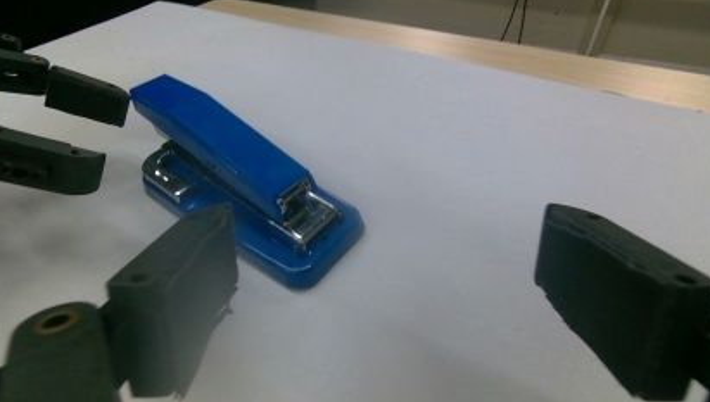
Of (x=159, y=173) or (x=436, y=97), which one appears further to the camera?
(x=436, y=97)

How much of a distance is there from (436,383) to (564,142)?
6.49 inches

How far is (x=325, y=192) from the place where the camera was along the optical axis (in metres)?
0.191

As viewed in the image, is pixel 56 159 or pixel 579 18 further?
pixel 579 18

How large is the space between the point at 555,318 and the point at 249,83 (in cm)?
27.4

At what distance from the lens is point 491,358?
138 mm

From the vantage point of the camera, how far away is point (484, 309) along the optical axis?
15.2 cm

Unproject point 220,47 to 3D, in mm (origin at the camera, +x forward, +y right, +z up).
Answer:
(371, -135, 154)

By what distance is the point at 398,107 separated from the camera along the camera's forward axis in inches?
10.41

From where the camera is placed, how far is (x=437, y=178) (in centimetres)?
20.9

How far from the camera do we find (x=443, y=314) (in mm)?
152

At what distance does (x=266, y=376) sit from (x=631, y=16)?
1.421m

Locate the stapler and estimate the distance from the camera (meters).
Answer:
(237, 182), 0.167 meters

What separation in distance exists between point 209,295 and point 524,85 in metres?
0.269

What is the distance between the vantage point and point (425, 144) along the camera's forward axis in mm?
232

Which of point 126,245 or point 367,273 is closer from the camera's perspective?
point 367,273

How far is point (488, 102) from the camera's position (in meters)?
0.260

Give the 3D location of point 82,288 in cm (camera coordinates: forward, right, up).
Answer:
(17.4, -12.8, -4.1)
